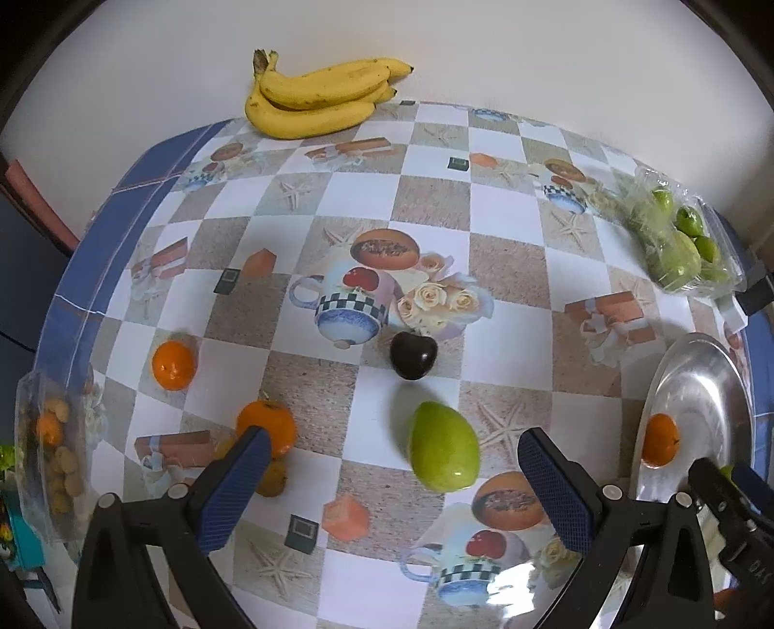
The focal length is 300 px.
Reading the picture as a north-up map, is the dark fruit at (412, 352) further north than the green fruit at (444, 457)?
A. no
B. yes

B

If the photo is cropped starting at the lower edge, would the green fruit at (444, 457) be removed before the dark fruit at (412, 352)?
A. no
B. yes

B

